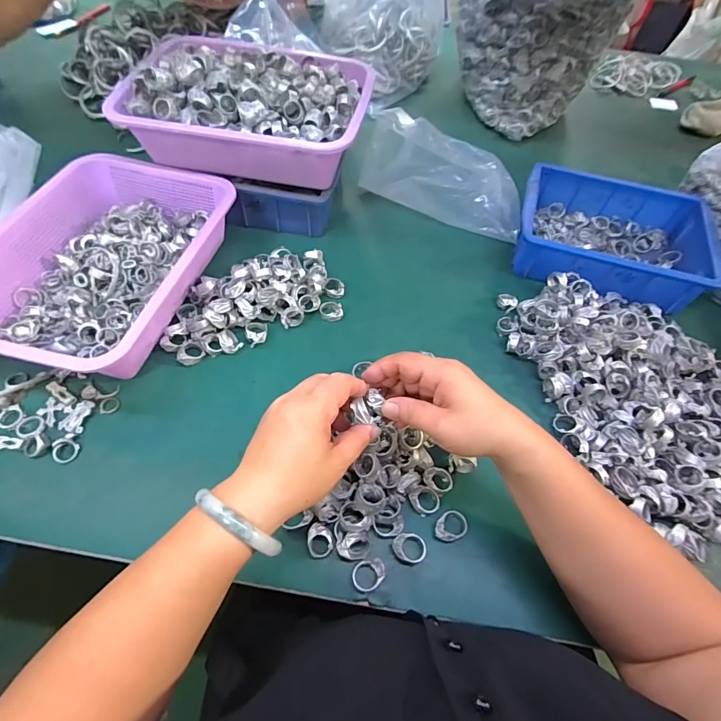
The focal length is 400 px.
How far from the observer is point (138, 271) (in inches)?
19.00

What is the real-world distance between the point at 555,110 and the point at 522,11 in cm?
16.7

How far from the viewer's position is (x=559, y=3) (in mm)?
603

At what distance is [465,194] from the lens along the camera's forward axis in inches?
22.81

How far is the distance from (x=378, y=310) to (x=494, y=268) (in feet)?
0.614

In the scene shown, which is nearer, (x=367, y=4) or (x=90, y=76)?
(x=90, y=76)

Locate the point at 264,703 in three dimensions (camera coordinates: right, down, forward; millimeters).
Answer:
(-54, 194, 232)

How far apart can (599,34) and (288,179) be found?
575mm

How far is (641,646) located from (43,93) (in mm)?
1157

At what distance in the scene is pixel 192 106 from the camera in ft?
1.548

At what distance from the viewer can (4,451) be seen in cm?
39.8

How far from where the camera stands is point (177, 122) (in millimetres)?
462

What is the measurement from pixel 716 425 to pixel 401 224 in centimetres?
45.8

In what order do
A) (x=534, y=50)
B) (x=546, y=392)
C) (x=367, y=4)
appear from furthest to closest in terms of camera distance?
(x=367, y=4) > (x=534, y=50) > (x=546, y=392)

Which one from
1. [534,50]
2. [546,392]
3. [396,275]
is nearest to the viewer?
[546,392]

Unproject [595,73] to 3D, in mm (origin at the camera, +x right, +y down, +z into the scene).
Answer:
(514, -628, 859)

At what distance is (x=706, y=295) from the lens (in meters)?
0.531

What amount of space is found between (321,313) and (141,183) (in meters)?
0.308

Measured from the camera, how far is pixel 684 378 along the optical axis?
0.467 metres

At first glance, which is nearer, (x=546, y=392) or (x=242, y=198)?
(x=546, y=392)

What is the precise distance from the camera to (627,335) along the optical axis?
0.448m

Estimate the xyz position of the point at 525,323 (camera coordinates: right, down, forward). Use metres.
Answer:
(0.206, -0.047, 0.496)

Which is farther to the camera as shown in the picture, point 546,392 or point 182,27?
point 182,27
